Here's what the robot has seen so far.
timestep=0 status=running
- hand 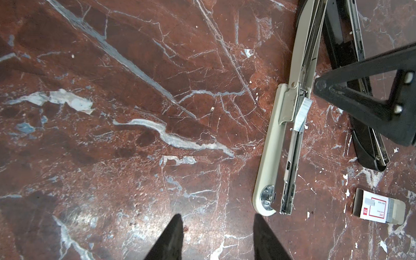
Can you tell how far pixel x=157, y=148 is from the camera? 175 mm.
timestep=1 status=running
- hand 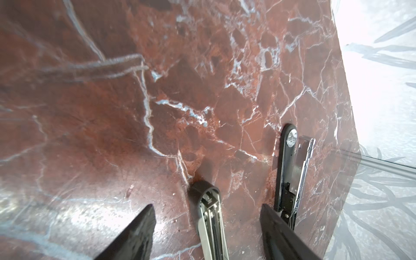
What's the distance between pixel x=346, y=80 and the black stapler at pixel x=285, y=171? About 305 mm, straight-line.
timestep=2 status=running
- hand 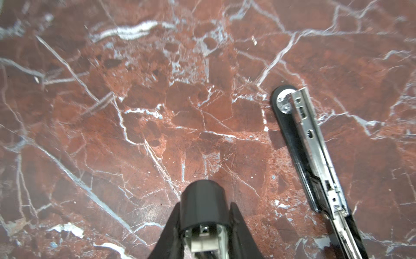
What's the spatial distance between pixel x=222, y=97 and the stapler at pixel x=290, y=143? It's about 103 mm.
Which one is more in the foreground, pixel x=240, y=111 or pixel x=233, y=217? The closer one is pixel x=233, y=217.
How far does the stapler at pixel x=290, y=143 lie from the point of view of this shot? Roughly 184 mm.
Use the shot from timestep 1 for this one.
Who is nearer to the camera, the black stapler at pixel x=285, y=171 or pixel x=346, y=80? The black stapler at pixel x=285, y=171 is nearer the lens.
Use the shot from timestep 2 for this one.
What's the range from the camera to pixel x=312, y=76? 190 mm.
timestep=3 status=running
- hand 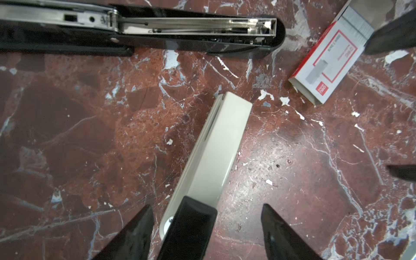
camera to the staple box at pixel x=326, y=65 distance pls It's roughly 145 mm from the lens.
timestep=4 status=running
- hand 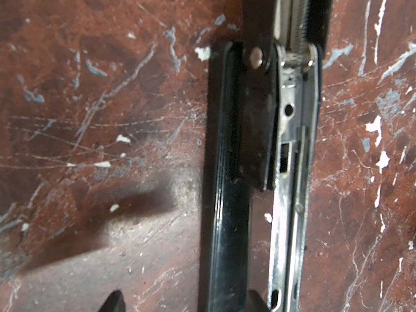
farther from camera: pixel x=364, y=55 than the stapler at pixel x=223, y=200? Yep
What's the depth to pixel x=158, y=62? That's 99 mm.
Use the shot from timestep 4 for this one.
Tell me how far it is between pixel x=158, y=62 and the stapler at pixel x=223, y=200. I'd say 58 mm.
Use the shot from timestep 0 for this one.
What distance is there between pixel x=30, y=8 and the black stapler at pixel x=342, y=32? Around 343 mm.
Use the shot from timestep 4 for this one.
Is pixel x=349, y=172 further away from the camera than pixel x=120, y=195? Yep
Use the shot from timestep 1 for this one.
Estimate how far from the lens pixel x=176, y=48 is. It's about 123 mm away.
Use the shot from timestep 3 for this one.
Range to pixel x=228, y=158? That's 110 mm.
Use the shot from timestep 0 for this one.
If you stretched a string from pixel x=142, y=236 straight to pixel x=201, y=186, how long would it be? That's roughly 71 mm.
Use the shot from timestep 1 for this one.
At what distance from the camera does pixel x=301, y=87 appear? The camera is 246 mm from pixel x=301, y=87.
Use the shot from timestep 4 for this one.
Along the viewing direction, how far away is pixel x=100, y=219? Pixel x=100, y=219 sits about 108 mm away.
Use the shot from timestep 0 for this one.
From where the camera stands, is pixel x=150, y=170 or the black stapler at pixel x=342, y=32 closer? Pixel x=150, y=170, it seems.
